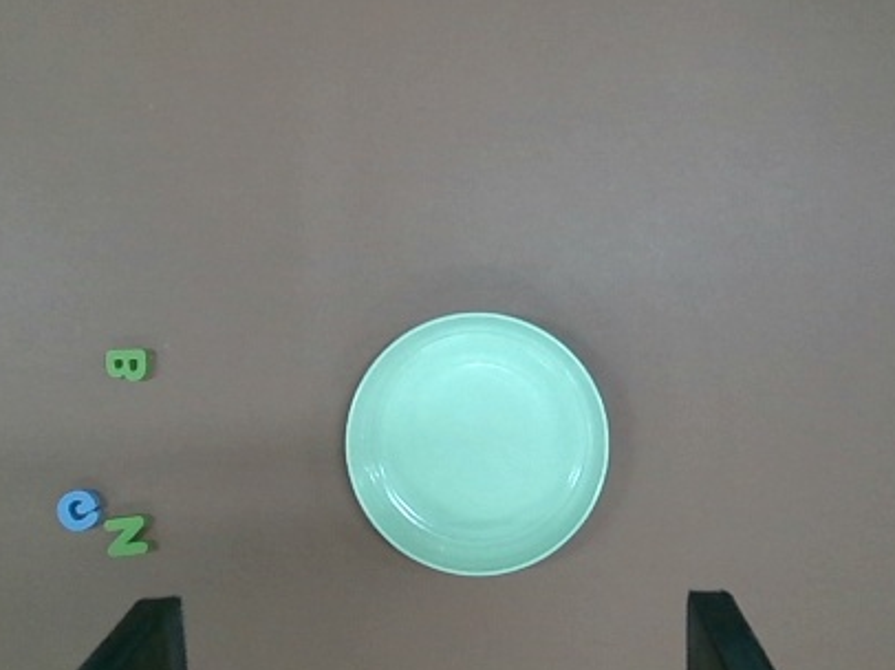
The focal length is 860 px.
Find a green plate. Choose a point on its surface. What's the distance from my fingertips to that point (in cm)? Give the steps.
Where the fingertips would meet: pixel (436, 609), depth: about 16.4 cm
Green plate: pixel (475, 433), depth: about 66.3 cm
Forward = object depth - fingertip depth = 66.3 - 16.4 = 49.9 cm
Right of the fingertips: about -0.3 cm
Down from the fingertips: about 4.4 cm
Straight-line distance = sqrt(forward^2 + right^2 + down^2) = sqrt(49.9^2 + (-0.3)^2 + 4.4^2) = 50.1 cm
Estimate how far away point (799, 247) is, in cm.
66.6
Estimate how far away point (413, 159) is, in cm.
67.0
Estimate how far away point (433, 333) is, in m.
0.650
